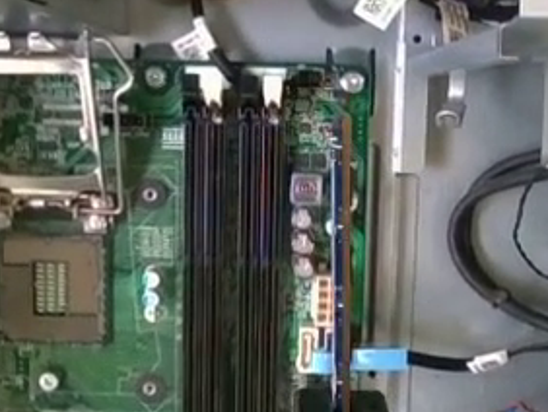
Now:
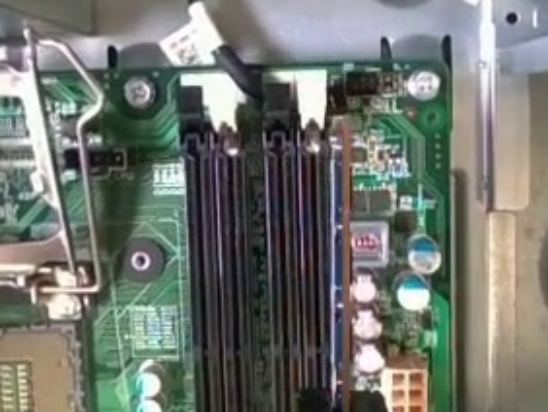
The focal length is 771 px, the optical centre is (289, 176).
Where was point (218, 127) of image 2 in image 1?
[209, 103]
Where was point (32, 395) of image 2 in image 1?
[68, 285]
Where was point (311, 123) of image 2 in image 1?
[272, 103]
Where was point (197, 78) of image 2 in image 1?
[196, 69]
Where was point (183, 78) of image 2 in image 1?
[187, 68]
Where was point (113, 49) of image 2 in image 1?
[138, 46]
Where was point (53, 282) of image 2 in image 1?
[89, 205]
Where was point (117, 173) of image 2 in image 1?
[137, 132]
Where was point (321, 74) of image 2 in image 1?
[281, 71]
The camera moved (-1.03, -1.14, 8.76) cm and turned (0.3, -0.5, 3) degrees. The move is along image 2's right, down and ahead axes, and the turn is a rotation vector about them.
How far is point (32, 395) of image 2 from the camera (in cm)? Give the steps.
Match in image 1: (68, 285)
Lens distortion: small
Without the rotation = (68, 285) rotated by (-0.3, 0.5, -3) degrees = (81, 300)
Parallax in y = 300 - 395 = -95 px
Pixels from centre = 300 - 176 = 124 px
Depth = (focal length * move down - pixels from centre * move ahead) / parallax = (771 * (-1.14) - 124 * 8.76) / (-95) = (-878.94 - 1086.24) / (-95) = -1965.18 / (-95) = 20.7 cm
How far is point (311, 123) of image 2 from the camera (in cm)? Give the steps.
Match in image 1: (272, 103)
Lens distortion: small
Without the rotation = (272, 103) rotated by (-0.3, 0.5, -3) degrees = (275, 108)
Parallax in x = 275 - 311 = -36 px
Pixels from centre = 275 - 289 = -14 px
Depth = (focal length * move right - pixels from centre * move ahead) / parallax = (771 * (-1.03) - (-14) * 8.76) / (-36) = (-794.13 - (-122.64)) / (-36) = -671.49 / (-36) = 18.7 cm
